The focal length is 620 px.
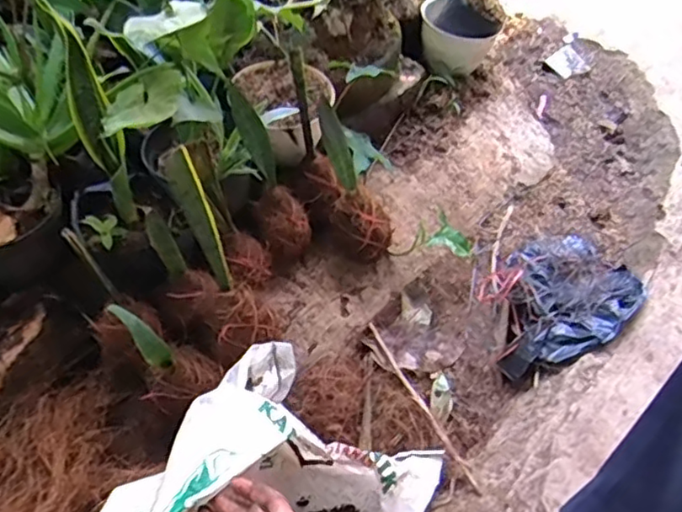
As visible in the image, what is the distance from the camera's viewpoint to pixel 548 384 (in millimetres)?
803

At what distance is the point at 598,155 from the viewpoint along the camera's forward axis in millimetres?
1092

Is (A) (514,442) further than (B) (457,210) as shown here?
No

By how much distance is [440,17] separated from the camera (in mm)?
1084

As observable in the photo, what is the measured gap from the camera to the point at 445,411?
814 millimetres

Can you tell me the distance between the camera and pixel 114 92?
0.646 meters

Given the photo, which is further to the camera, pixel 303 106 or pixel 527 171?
pixel 527 171

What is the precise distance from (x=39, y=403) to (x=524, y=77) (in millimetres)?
1016

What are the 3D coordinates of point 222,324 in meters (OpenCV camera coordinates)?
(-0.134, 0.078, 0.703)

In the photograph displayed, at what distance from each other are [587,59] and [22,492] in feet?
3.888

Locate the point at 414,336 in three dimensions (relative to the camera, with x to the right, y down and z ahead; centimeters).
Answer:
(10.3, 11.2, 86.4)

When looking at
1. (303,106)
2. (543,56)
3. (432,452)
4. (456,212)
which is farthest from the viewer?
(543,56)

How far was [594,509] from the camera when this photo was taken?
1.731 ft

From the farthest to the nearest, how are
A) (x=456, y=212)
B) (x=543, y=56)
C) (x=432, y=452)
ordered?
(x=543, y=56) > (x=456, y=212) > (x=432, y=452)

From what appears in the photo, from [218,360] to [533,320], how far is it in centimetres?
41.6

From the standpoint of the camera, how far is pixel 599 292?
852mm

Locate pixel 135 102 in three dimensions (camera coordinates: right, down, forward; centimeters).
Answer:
(-20.4, -15.3, 61.7)

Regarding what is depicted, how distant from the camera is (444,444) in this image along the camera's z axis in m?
0.751

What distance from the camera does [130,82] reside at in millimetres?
650

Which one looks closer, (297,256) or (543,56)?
(297,256)

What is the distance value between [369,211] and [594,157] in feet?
1.592

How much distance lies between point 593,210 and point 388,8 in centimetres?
48.5

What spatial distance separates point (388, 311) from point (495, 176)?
0.299 metres
